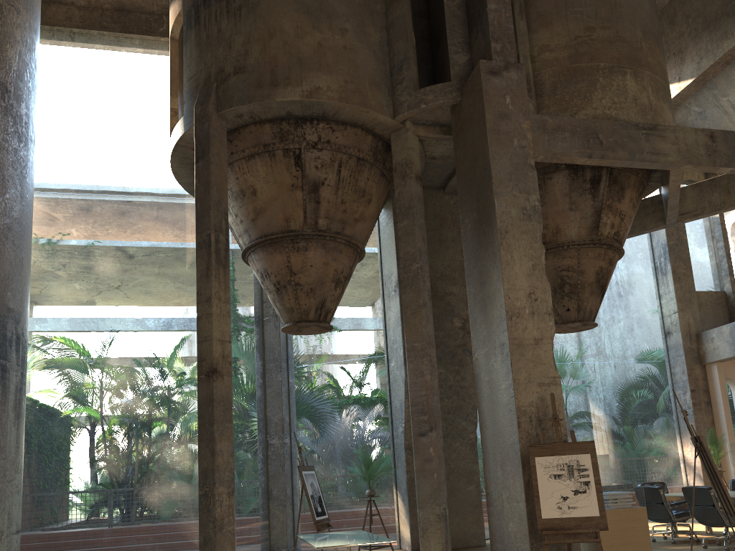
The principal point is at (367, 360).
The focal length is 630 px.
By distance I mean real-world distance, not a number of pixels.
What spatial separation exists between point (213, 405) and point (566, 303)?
625 cm

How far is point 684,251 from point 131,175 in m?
21.0

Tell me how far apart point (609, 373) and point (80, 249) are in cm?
4338

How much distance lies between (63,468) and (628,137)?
39.3m

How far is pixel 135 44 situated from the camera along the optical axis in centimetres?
3938

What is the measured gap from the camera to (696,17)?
536 inches

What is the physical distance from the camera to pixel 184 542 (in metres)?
37.3

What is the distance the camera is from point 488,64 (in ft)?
26.6

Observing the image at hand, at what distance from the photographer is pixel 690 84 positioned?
1388 cm

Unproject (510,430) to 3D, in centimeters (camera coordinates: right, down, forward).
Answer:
(169, 82, 742)

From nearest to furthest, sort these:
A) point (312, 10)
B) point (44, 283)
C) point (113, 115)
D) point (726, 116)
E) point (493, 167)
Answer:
point (493, 167)
point (312, 10)
point (726, 116)
point (113, 115)
point (44, 283)

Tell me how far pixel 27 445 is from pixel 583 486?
36513 millimetres

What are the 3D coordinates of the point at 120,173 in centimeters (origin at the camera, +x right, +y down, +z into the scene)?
(-982, -745, 2505)

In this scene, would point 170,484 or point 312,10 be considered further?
point 170,484

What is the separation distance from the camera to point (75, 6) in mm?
13477

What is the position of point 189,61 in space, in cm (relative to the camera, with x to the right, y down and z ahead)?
(-260, -437, 920)

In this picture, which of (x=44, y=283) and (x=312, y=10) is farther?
(x=44, y=283)

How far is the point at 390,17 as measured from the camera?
9362mm

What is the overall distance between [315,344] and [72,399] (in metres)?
23.7

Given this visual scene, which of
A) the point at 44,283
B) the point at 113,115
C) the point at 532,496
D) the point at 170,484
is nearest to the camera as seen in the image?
the point at 532,496

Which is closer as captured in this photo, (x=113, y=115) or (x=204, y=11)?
(x=204, y=11)

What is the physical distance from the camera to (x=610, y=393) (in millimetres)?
53623

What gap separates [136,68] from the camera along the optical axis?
26618 millimetres
